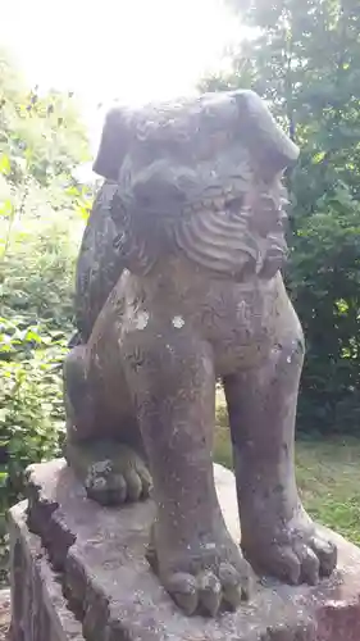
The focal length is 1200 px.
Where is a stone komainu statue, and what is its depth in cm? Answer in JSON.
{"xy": [191, 337], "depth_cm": 177.1}
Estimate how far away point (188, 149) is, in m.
1.674
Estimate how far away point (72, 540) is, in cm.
203.1
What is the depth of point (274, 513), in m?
1.863
